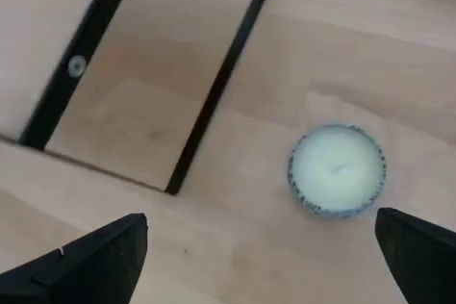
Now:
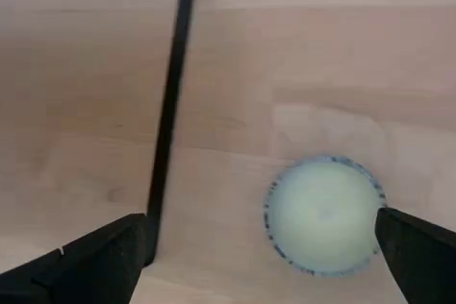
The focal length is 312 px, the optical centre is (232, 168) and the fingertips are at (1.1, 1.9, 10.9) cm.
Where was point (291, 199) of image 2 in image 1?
[313, 151]
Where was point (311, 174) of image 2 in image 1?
[332, 135]
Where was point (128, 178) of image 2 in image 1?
[174, 123]
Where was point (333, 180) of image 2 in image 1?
[348, 143]
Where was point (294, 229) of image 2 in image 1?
[309, 178]
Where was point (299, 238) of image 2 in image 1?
[313, 184]
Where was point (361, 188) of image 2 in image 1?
[369, 152]
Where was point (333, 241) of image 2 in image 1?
[341, 188]
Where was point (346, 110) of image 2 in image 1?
[363, 106]
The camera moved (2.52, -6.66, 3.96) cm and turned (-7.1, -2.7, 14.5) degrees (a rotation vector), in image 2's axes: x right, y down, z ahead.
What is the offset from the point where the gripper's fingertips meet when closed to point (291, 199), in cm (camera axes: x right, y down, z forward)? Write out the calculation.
Match in image 1: (313, 151)
Lens distortion: small
Corrected for the turn = (313, 151) rotated by (7.1, 2.7, -14.5) degrees = (318, 89)
Parallax in y = 89 - 199 = -110 px
Pixels from centre = 89 - 168 = -79 px
Depth = (focal length * move down - pixels from centre * move ahead) / parallax = (312 * (-6.66) - (-79) * 3.96) / (-110) = (-2077.92 - (-312.84)) / (-110) = -1765.08 / (-110) = 16.0 cm
Right of the camera = (x - centre x) * depth / focal length = (291 - 232) * 16.0 / 312 = 3.0 cm
Down from the camera = (y - centre y) * depth / focal length = (199 - 168) * 16.0 / 312 = 1.6 cm
From the fingertips = (right, down, depth) - fingertips = (3.0, 1.6, 16.0) - (1.1, 1.9, 10.9) = (1.9, -0.3, 5.1) cm
Between the fingers? no
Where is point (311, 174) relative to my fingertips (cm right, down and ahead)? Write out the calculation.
Match in image 1: (332, 135)
Lens distortion: small
Corrected for the turn = (332, 135) rotated by (7.1, 2.7, -14.5) degrees = (334, 68)
Parallax in y = 68 - 174 = -106 px
Pixels from centre = 68 - 168 = -100 px
Depth = (focal length * move down - pixels from centre * move ahead) / parallax = (312 * (-6.66) - (-100) * 3.96) / (-106) = (-2077.92 - (-396)) / (-106) = -1681.92 / (-106) = 15.9 cm
Right of the camera = (x - centre x) * depth / focal length = (311 - 232) * 15.9 / 312 = 4.0 cm
Down from the camera = (y - centre y) * depth / focal length = (174 - 168) * 15.9 / 312 = 0.3 cm
From the fingertips = (right, down, depth) - fingertips = (4.0, 0.3, 15.9) - (1.1, 1.9, 10.9) = (2.9, -1.6, 5.0) cm
Between the fingers? no
